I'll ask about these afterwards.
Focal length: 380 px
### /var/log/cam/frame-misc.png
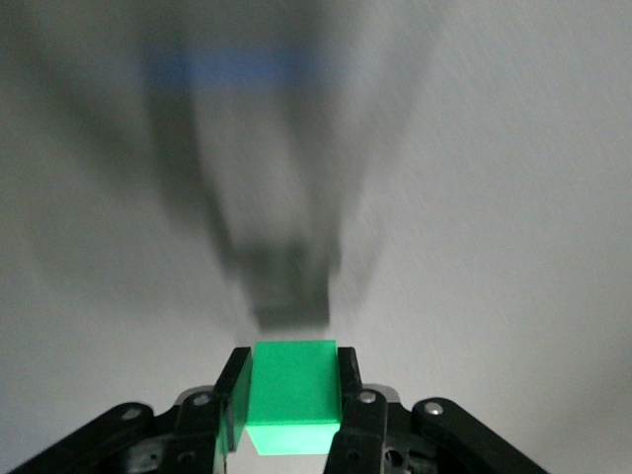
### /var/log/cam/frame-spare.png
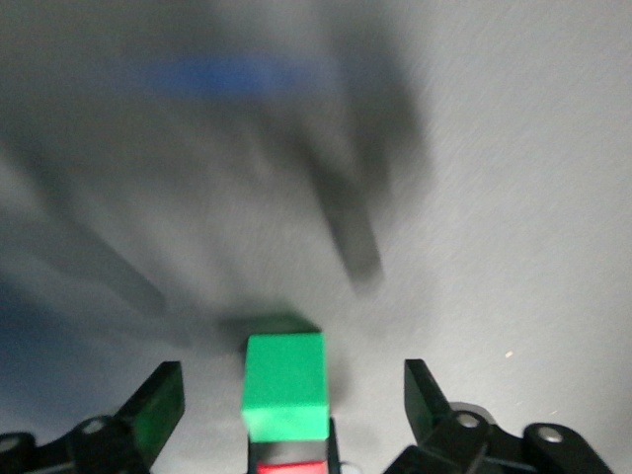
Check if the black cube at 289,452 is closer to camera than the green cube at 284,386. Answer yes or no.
no

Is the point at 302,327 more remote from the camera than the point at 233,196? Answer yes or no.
yes

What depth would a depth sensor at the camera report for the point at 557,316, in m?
0.178

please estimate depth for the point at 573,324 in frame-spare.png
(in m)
0.183

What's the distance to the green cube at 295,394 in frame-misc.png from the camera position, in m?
0.136

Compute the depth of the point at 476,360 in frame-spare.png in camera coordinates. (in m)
0.199

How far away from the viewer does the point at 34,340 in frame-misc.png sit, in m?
0.183

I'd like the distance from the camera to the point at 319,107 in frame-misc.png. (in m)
0.125

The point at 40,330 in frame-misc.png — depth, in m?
0.178

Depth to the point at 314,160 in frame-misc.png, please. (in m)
0.133

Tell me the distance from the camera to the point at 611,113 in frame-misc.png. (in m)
0.127

